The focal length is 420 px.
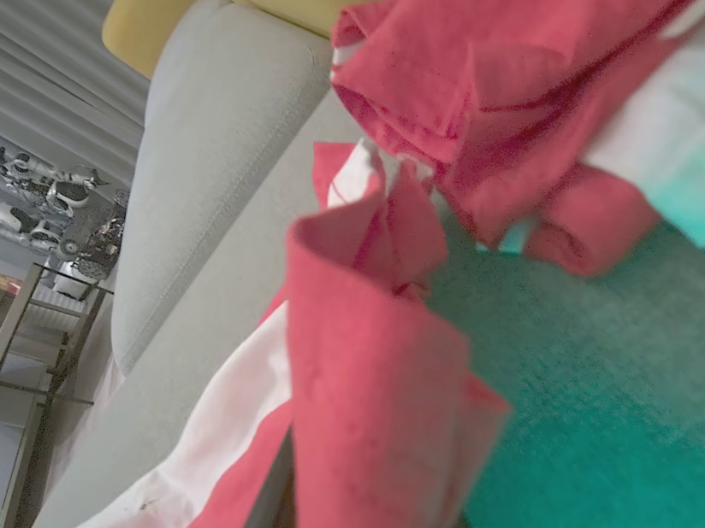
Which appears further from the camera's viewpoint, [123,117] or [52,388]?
[123,117]

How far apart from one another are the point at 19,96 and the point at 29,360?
185.6cm

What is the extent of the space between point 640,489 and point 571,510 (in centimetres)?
1.5

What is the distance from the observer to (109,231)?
10.067ft

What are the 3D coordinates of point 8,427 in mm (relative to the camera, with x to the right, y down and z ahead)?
(-1835, 867, 2125)

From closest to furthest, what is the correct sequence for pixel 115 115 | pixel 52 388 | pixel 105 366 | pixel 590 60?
1. pixel 590 60
2. pixel 105 366
3. pixel 52 388
4. pixel 115 115

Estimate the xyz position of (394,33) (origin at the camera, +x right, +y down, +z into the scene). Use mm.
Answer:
(14, -77, 151)

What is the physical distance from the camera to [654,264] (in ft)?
0.312

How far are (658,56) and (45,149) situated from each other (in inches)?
157.76

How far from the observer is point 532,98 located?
107mm

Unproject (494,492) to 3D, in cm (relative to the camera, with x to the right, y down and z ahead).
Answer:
(3.5, 5.6, 9.7)

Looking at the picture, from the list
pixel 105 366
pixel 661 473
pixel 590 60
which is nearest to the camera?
pixel 661 473

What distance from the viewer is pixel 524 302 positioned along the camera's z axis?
0.114 metres

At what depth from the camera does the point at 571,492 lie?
8.6cm

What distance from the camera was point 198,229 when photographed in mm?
541

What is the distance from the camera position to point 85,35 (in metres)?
3.024

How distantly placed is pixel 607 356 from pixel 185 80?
109.4 cm

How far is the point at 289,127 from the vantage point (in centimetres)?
50.2

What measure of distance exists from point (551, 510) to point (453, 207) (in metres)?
0.090

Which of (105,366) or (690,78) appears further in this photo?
(105,366)

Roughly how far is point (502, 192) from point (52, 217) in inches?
148.37

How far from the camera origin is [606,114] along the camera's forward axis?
0.101 m

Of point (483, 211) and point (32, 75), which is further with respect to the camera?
point (32, 75)
